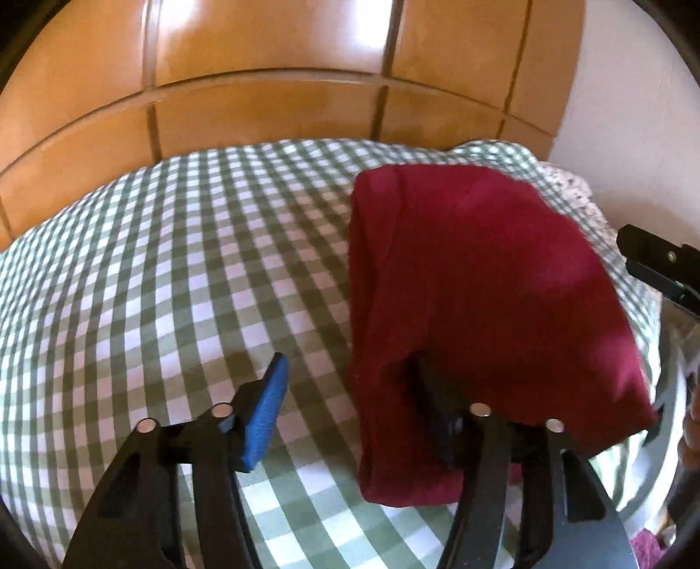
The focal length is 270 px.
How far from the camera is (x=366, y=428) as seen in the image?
10.1 cm

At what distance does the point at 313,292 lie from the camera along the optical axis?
0.19 metres

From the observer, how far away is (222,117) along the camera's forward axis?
322mm

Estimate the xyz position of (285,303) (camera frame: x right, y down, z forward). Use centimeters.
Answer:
(-4.0, 1.0, 17.9)

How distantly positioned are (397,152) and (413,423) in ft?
1.27

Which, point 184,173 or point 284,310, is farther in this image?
point 184,173

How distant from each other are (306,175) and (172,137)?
0.24 m

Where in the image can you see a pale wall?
(634, 109)

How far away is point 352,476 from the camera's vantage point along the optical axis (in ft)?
0.36

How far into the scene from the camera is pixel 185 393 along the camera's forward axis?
127 mm

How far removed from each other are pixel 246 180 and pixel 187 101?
0.19 m

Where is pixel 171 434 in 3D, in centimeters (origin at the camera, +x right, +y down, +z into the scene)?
(-5.4, 4.6, 6.1)

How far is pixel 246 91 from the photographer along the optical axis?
0.31m

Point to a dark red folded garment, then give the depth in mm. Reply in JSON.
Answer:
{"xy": [472, 280], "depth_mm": 117}

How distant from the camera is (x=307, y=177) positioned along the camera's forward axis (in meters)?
0.30

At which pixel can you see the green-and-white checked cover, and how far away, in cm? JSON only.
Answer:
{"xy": [174, 280], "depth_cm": 18.0}

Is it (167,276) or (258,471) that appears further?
(167,276)

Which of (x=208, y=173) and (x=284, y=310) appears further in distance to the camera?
(x=208, y=173)

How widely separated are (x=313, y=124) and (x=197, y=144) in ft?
0.64

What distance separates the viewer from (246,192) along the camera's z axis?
26.6 cm
